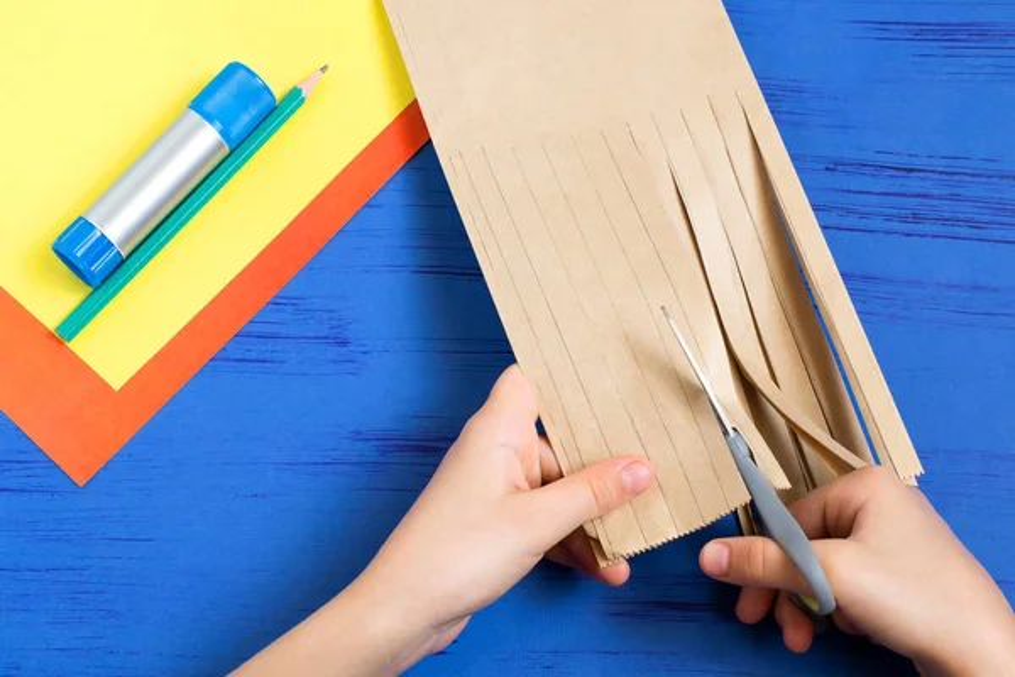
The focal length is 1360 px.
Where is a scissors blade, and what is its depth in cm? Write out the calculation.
Location: (701, 376)
Edge pixels: (663, 307), (729, 432)
Span in the image = sqrt((729 - 663)^2 + (432 - 307)^2) = 141 px
Actual span: about 6.0 cm
Depth = focal length * actual span / span in the image = 1360 * 6.0 / 141 = 57.9 cm
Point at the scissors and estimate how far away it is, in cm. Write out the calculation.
Location: (768, 503)
Edge pixels: (663, 307), (826, 615)
Span in the image = sqrt((826 - 663)^2 + (615 - 307)^2) = 348 px
Actual span: about 14.1 cm
Depth = focal length * actual span / span in the image = 1360 * 14.1 / 348 = 55.1 cm
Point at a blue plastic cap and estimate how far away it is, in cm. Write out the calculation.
Location: (234, 102)
Edge pixels: (217, 131), (252, 71)
Span in the image = sqrt((252 - 217)^2 + (131 - 71)^2) = 69 px
Actual span: about 3.2 cm
Depth = focal length * actual span / span in the image = 1360 * 3.2 / 69 = 63.1 cm
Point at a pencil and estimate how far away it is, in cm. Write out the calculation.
Location: (185, 212)
Edge pixels: (63, 337), (327, 66)
Span in the image = sqrt((327 - 63)^2 + (337 - 66)^2) = 378 px
Actual span: about 17.7 cm
Depth = focal length * actual span / span in the image = 1360 * 17.7 / 378 = 63.7 cm
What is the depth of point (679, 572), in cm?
62.7
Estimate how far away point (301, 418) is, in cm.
64.5
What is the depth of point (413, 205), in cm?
66.1
